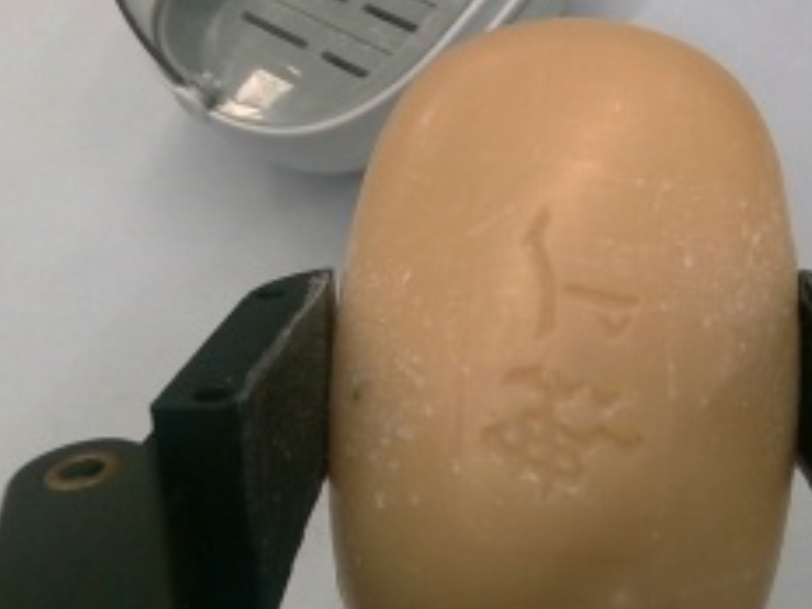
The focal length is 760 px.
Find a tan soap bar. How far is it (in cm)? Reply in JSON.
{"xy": [565, 397], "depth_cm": 8.3}
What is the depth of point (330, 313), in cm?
10.1
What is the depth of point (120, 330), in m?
0.210
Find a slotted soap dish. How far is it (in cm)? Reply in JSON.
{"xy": [292, 19], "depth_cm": 18.4}
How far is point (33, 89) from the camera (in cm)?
22.8
